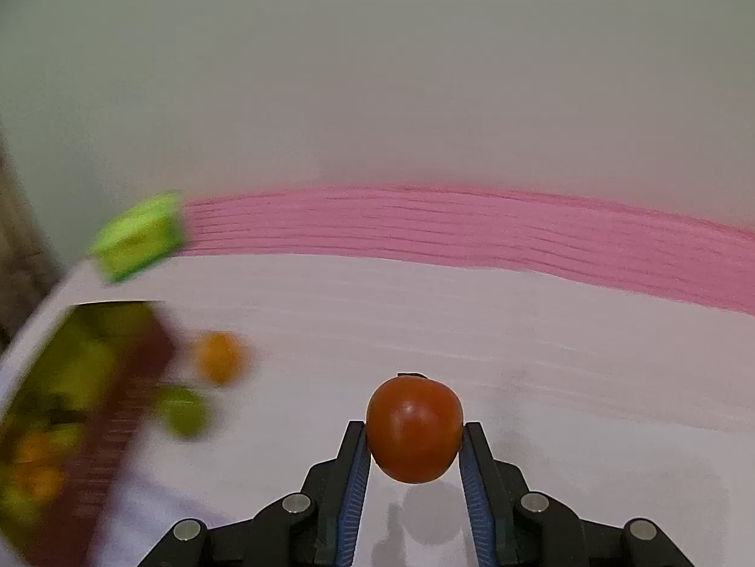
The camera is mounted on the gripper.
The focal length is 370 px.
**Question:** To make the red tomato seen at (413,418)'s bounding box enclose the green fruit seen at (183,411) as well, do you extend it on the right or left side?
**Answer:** left

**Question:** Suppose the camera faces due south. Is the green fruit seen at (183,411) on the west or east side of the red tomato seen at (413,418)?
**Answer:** east

